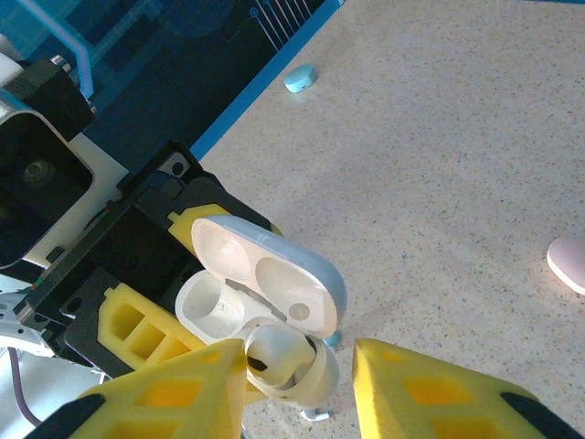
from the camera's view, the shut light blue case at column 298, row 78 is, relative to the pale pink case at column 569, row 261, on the left.
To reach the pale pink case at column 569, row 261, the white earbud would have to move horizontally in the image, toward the right.
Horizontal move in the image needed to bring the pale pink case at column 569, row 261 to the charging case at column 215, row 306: left.
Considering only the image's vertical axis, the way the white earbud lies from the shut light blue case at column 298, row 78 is down.
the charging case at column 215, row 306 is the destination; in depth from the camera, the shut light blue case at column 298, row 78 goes closer
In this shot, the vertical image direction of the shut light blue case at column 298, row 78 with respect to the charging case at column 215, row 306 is up.
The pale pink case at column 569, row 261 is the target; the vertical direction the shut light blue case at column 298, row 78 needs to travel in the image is down.
